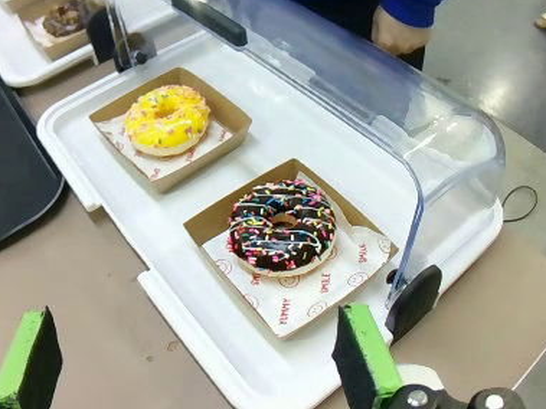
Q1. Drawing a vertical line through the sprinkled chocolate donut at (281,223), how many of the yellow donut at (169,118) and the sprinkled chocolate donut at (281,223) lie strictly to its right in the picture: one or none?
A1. None

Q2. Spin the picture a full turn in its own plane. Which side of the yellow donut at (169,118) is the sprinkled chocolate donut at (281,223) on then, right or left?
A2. Right

